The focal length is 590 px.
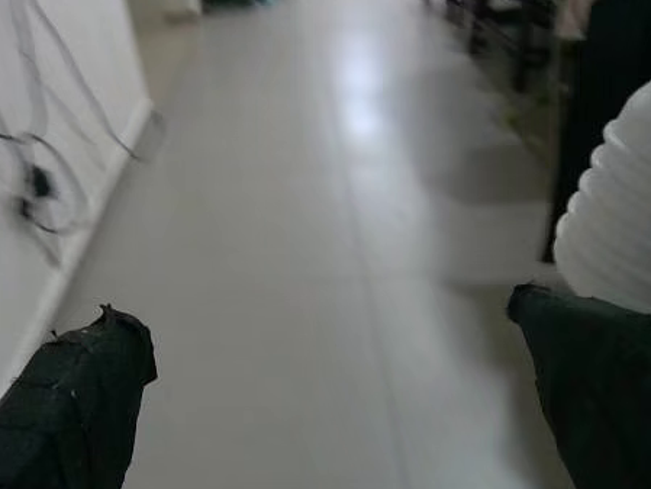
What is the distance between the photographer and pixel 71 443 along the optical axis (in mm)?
69

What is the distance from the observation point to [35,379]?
2.87 inches

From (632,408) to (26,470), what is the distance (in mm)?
71

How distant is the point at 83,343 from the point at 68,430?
0.016 meters

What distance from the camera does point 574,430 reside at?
8.8cm

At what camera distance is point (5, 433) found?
0.063 m

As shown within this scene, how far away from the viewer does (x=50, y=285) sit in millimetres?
1163

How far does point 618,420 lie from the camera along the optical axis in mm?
78

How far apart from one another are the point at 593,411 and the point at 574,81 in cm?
93.3

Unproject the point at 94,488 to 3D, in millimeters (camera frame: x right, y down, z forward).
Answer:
(-31, 32, 76)

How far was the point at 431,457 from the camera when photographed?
3.052 feet

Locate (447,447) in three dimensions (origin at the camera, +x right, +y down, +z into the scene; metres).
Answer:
(0.191, 0.322, 0.943)

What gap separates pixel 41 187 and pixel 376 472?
81.5 cm

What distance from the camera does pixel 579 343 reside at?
0.087m

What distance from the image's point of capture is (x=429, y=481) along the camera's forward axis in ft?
2.967

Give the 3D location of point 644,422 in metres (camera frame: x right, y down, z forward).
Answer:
(0.038, 0.022, 0.073)
